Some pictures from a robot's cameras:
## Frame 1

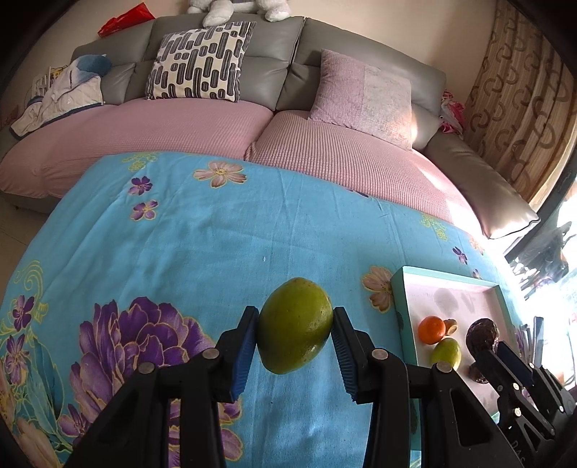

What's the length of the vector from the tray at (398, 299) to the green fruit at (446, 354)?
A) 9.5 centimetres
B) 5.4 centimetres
A)
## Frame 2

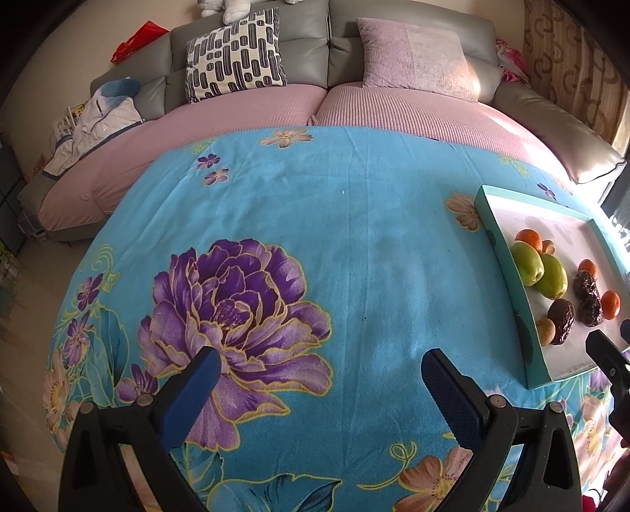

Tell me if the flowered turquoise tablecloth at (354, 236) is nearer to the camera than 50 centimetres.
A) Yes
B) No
A)
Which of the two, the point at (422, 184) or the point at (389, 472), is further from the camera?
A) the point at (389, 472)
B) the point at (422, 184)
B)
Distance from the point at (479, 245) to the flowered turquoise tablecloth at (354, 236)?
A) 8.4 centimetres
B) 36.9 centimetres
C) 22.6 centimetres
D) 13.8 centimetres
D)
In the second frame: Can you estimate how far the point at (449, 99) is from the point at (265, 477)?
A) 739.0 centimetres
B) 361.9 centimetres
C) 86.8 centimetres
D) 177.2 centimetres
C)
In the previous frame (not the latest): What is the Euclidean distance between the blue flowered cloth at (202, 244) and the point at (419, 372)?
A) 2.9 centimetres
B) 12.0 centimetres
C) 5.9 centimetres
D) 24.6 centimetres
D)
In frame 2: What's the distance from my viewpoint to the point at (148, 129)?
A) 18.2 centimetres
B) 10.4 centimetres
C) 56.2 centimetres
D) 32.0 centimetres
C)
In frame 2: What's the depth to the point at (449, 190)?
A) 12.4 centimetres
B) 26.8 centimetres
B)
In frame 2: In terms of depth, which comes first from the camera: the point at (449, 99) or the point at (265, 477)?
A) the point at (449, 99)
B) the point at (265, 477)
B)
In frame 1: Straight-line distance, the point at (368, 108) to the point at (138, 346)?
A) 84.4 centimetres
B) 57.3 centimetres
A)
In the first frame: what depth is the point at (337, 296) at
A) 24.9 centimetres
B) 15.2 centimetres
A)
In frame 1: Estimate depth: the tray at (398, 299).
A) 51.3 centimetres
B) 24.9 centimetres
B)
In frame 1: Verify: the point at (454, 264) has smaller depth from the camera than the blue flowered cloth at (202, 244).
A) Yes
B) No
B)
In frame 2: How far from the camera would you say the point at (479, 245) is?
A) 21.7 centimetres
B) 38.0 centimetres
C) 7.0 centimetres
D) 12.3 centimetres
A)
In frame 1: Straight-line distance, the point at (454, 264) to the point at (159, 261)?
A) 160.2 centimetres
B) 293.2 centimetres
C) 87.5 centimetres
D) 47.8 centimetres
D)
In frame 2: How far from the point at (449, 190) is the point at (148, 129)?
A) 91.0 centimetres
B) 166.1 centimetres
A)
